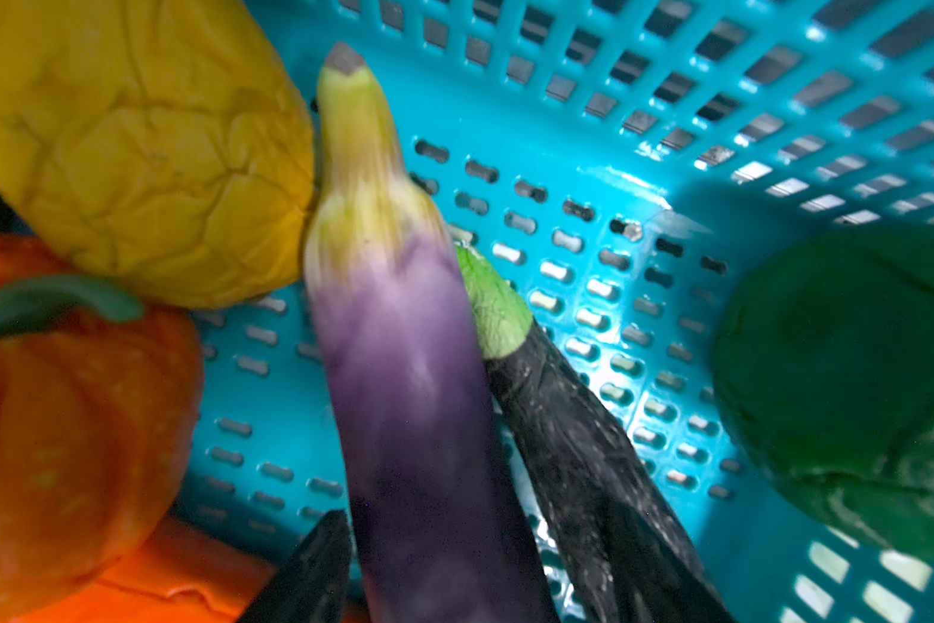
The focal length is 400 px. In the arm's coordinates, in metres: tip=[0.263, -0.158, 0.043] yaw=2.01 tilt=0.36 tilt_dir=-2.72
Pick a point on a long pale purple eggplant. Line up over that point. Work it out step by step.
Long pale purple eggplant: at (448, 554)
Going straight down, the gripper lands at: (467, 529)
Gap right in the picture ≈ -0.004 m
Gap up in the picture ≈ 0.005 m (as if seen from straight overhead; perspective puts the point's pixel below the landing spot)
Picture right, in the arm's axes = (cos(yaw), sin(yaw)) = (cos(2.01), sin(2.01)) = (-0.425, 0.905)
Picture up, in the arm's axes = (-sin(yaw), cos(yaw)) = (-0.905, -0.425)
Move = gap right × picture right + gap up × picture up = -0.004 × (-0.425, 0.905) + 0.005 × (-0.905, -0.425) = (-0.003, -0.006) m
New position = tip + move = (0.263, -0.158) + (-0.003, -0.006) = (0.260, -0.164) m
Distance to move = √((-0.003)² + (-0.006)²) = 0.007 m
Lined up already (within 0.02 m)? 0.007 < 0.02, so yes
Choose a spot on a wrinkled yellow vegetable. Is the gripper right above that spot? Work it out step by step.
Wrinkled yellow vegetable: at (122, 104)
Going straight down, the gripper lands at: (467, 529)
Gap right in the picture ≈ -0.052 m
Gap up in the picture ≈ 0.081 m
Picture right, in the arm's axes = (cos(yaw), sin(yaw)) = (cos(2.01), sin(2.01)) = (-0.425, 0.905)
Picture up, in the arm's axes = (-sin(yaw), cos(yaw)) = (-0.905, -0.425)
Move = gap right × picture right + gap up × picture up = -0.052 × (-0.425, 0.905) + 0.081 × (-0.905, -0.425) = (-0.051, -0.081) m
New position = tip + move = (0.263, -0.158) + (-0.051, -0.081) = (0.212, -0.239) m
Distance to move = √((-0.051)² + (-0.081)²) = 0.096 m
Lined up (within 0.02 m)? 0.096 ≥ 0.02, so no
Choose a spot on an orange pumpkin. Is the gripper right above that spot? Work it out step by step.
Orange pumpkin: at (42, 427)
Going straight down, the gripper lands at: (467, 529)
Gap right in the picture ≈ -0.065 m
Gap up in the picture ≈ 0.036 m
Picture right, in the arm's axes = (cos(yaw), sin(yaw)) = (cos(2.01), sin(2.01)) = (-0.425, 0.905)
Picture up, in the arm's axes = (-sin(yaw), cos(yaw)) = (-0.905, -0.425)
Move = gap right × picture right + gap up × picture up = -0.065 × (-0.425, 0.905) + 0.036 × (-0.905, -0.425) = (-0.005, -0.074) m
New position = tip + move = (0.263, -0.158) + (-0.005, -0.074) = (0.258, -0.232) m
Distance to move = √((-0.005)² + (-0.074)²) = 0.074 m
Lined up (within 0.02 m)? 0.074 ≥ 0.02, so no
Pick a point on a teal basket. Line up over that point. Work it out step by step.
Teal basket: at (667, 96)
Going straight down, the gripper lands at: (467, 529)
Gap right in the picture ≈ 0.042 m
Gap up in the picture ≈ 0.091 m
Picture right, in the arm's axes = (cos(yaw), sin(yaw)) = (cos(2.01), sin(2.01)) = (-0.425, 0.905)
Picture up, in the arm's axes = (-sin(yaw), cos(yaw)) = (-0.905, -0.425)
Move = gap right × picture right + gap up × picture up = 0.042 × (-0.425, 0.905) + 0.091 × (-0.905, -0.425) = (-0.100, -0.001) m
New position = tip + move = (0.263, -0.158) + (-0.100, -0.001) = (0.163, -0.159) m
Distance to move = √((-0.100)² + (-0.001)²) = 0.100 m
Lined up already (within 0.02 m)? 0.100 ≥ 0.02, so no
